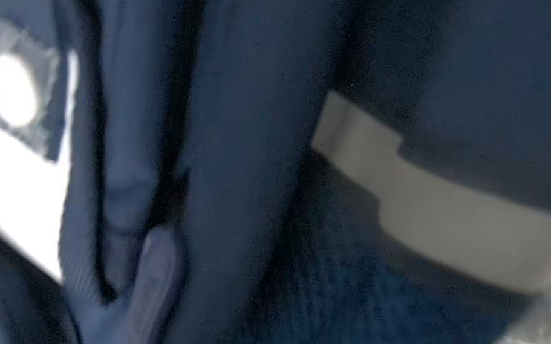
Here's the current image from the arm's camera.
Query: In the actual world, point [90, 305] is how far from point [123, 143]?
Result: approx. 0.050 meters
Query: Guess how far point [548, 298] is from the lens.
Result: approx. 0.100 meters
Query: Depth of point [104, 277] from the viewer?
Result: approx. 0.095 meters
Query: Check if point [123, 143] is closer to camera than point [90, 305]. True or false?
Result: true
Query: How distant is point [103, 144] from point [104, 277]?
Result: approx. 0.031 meters
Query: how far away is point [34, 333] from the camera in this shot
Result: approx. 0.111 meters
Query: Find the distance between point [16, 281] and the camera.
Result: approx. 0.111 meters
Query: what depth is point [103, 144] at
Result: approx. 0.086 meters
